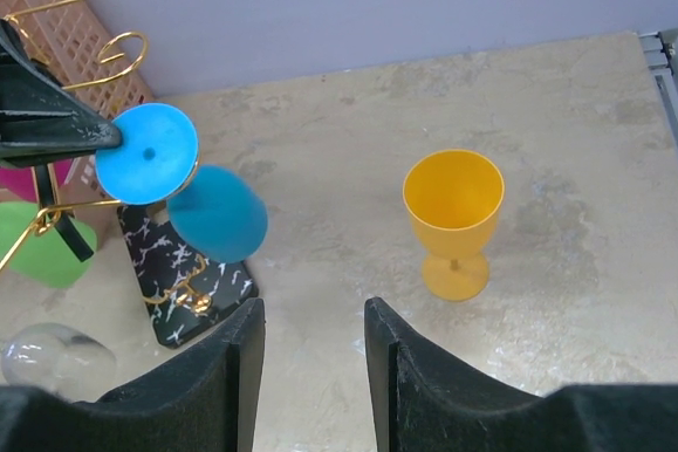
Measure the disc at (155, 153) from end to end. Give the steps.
Actual size: about 7.1 cm
Edges: (96, 153), (197, 153)
Apparent size = 197 - 96 = 101 px
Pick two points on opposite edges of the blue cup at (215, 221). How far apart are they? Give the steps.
Actual size: about 7.0 cm
Edges: (193, 245), (248, 187)
Apparent size = sqrt((248 - 193)^2 + (245 - 187)^2) = 80 px
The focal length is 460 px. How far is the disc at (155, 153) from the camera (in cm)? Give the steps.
Distance = focal length * actual size / apparent size = 460 * 7.1 / 101 = 32.3 cm
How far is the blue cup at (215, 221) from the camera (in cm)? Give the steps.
Distance = focal length * actual size / apparent size = 460 * 7.0 / 80 = 40.2 cm
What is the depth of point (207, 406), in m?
0.07
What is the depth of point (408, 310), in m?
0.53
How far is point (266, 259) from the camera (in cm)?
60.8
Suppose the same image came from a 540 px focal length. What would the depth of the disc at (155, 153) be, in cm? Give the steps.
Distance = focal length * actual size / apparent size = 540 * 7.1 / 101 = 38.0 cm
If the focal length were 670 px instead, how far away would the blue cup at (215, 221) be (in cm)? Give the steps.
Distance = focal length * actual size / apparent size = 670 * 7.0 / 80 = 58.6 cm
